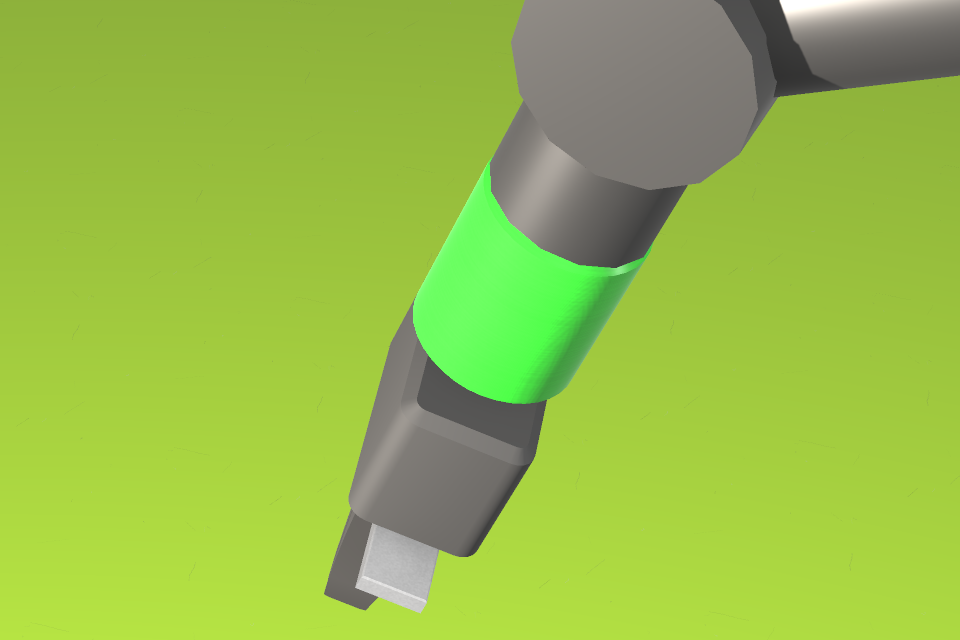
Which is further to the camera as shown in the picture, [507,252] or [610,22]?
[507,252]

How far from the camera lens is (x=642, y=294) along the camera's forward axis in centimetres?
243.9

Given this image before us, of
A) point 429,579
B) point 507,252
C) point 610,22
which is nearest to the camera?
point 610,22

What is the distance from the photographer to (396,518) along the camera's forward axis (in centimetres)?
78.6

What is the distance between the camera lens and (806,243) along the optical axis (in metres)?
2.513

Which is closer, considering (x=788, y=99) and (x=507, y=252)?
(x=507, y=252)

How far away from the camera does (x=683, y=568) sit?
2.153 meters

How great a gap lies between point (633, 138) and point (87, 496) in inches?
61.24

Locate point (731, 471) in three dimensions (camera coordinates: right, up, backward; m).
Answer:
(0.202, -0.122, -2.249)

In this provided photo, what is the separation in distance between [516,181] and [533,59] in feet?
0.166

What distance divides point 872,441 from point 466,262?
1577mm

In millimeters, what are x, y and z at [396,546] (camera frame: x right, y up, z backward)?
(-24, -64, -791)

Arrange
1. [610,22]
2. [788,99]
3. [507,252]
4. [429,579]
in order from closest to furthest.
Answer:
[610,22], [507,252], [429,579], [788,99]

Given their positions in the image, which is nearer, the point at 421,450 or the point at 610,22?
the point at 610,22

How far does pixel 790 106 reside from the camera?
2.698 m

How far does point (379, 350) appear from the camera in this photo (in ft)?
7.738

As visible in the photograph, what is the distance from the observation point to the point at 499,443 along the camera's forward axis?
763 millimetres

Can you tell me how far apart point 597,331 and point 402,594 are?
93 mm

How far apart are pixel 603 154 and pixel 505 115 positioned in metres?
1.978

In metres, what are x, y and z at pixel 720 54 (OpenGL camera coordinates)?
(0.057, 0.063, -0.662)

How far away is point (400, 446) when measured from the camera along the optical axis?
766 millimetres

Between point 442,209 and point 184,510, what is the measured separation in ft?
1.548

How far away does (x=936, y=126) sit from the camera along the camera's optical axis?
268.1 cm
